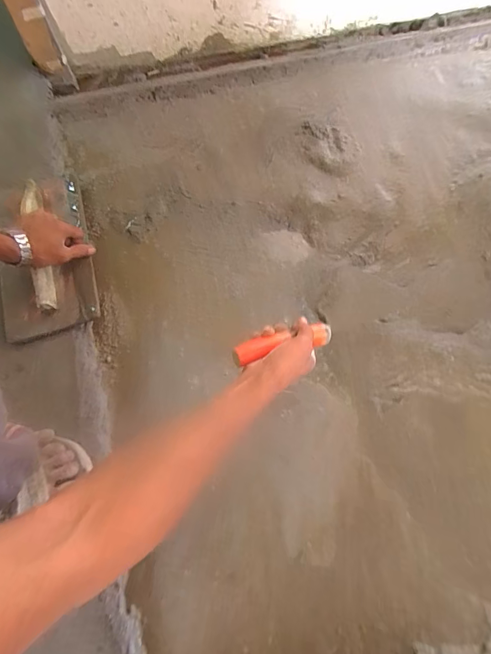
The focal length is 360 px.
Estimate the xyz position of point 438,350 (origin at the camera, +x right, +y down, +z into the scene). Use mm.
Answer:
(313, 36, 599)

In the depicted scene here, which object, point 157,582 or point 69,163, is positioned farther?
point 69,163

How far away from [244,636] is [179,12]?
1.270 m

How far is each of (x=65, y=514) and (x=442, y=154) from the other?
87.5cm

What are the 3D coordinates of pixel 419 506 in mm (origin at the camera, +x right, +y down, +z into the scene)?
(236, 241, 514)

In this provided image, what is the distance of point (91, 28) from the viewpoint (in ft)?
2.854

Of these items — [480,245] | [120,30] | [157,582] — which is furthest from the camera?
[120,30]

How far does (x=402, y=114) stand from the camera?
792 millimetres

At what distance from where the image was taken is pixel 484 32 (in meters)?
0.907

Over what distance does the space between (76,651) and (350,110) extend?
3.400 ft

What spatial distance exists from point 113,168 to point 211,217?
0.264 meters

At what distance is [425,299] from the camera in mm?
674

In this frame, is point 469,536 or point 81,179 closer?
point 469,536

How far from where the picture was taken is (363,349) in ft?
1.947

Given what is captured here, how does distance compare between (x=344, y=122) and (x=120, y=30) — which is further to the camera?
(x=120, y=30)

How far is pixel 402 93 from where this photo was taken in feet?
2.723

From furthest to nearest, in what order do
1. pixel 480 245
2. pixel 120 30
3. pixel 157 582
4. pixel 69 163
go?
pixel 120 30
pixel 69 163
pixel 480 245
pixel 157 582

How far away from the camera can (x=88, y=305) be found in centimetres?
59.6

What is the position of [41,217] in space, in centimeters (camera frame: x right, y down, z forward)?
(-34.3, -18.5, 58.8)

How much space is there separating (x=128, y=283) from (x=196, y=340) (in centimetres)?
17.7

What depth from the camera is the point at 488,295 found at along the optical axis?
0.676 m

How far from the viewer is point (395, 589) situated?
47.8cm

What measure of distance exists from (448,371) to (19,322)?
2.310ft
